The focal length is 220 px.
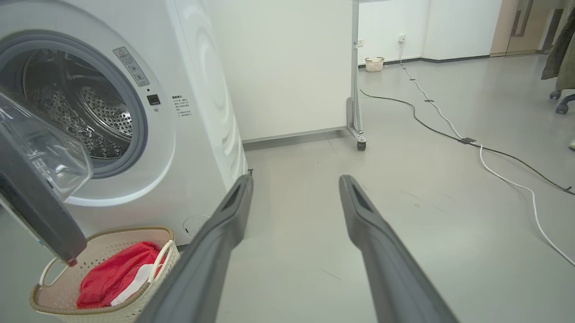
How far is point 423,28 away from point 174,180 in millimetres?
4094

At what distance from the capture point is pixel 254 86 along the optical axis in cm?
111.7

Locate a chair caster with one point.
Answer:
(561, 107)

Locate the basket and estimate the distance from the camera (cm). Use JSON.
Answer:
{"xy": [130, 233], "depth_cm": 64.4}

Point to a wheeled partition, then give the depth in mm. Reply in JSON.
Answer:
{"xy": [359, 143], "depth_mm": 1164}

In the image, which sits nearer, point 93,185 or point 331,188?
point 93,185

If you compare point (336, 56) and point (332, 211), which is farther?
point (336, 56)

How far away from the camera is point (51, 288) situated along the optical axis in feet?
1.72

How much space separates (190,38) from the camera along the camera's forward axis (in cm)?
50.4

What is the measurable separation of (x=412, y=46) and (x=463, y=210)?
3.59 metres

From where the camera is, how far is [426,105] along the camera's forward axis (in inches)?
64.32

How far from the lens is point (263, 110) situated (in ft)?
3.91

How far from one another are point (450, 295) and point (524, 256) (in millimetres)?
272

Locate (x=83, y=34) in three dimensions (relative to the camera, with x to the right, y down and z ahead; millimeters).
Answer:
(-399, -286, 409)

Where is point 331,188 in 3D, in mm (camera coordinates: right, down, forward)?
(196, 39, 955)

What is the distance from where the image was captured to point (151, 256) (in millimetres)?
598

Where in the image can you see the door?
[36, 211]

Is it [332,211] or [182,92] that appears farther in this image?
[332,211]

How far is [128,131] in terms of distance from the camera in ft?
1.81

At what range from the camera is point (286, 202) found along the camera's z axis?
2.985 feet

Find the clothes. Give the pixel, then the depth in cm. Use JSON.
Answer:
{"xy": [112, 273], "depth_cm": 58.9}

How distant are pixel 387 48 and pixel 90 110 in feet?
12.90
